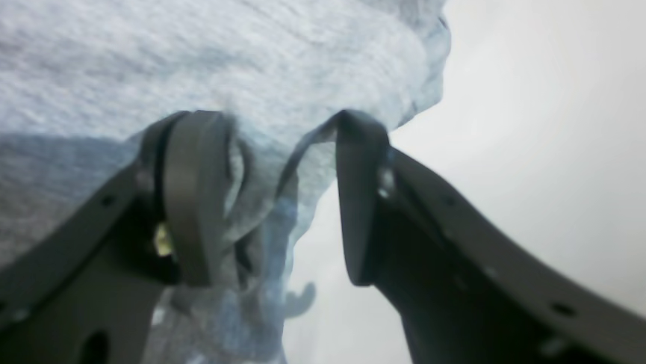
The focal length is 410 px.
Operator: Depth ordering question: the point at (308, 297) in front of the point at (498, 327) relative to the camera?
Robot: no
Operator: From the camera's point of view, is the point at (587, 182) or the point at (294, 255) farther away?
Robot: the point at (587, 182)
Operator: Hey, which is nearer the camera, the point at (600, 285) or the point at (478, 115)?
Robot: the point at (478, 115)
